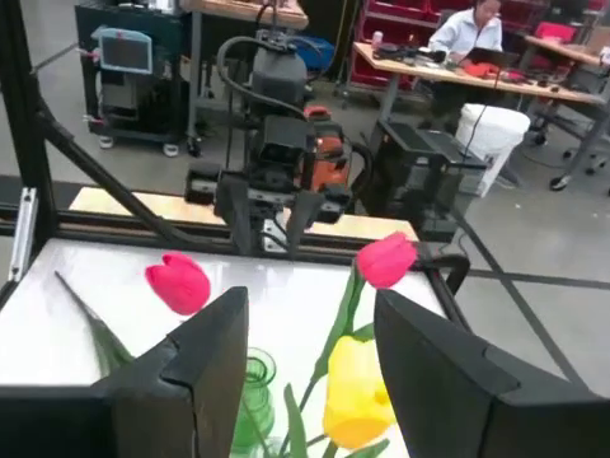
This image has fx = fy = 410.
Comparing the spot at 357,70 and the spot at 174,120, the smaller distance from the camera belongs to the spot at 174,120.
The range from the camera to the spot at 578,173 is 3.95 m.
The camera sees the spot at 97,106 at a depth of 2.65 m.
